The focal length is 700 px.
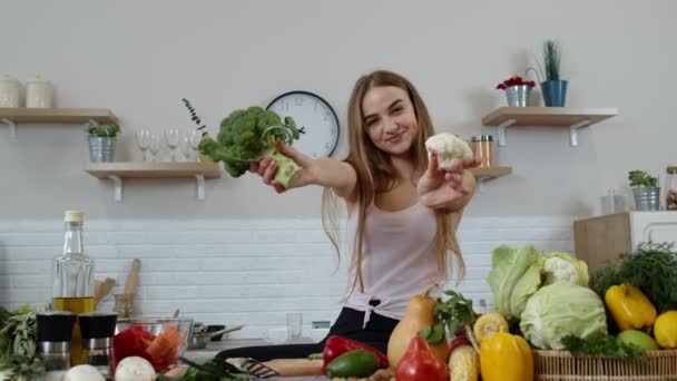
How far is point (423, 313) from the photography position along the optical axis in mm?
1229

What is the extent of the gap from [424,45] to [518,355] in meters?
3.13

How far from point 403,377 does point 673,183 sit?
3183 millimetres

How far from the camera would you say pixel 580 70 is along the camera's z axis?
4.02 metres

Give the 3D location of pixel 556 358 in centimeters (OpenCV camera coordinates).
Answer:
(33, 25, 106)

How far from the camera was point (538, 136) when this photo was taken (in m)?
3.96

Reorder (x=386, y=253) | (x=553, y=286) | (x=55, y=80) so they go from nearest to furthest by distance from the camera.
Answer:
(x=553, y=286) < (x=386, y=253) < (x=55, y=80)

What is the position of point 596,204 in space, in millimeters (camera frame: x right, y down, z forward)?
(1445, 78, 3941)

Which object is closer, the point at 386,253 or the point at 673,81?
the point at 386,253

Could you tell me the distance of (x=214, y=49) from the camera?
12.6ft

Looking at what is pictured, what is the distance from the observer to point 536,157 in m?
3.95

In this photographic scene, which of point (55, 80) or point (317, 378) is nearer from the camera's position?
point (317, 378)

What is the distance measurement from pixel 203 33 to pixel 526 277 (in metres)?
3.04

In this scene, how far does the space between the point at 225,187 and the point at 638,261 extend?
9.37ft

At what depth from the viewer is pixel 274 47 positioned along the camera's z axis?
3.88 metres

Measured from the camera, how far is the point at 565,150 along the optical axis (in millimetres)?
3969

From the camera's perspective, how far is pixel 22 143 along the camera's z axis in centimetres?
370

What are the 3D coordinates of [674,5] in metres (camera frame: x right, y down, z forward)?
(1.98, -1.09, 4.15)

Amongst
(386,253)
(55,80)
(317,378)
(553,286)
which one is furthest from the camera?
(55,80)

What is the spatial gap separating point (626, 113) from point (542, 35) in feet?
2.14

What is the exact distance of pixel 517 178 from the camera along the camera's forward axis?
12.9 ft

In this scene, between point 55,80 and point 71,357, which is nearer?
point 71,357

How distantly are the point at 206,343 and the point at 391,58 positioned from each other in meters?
1.85
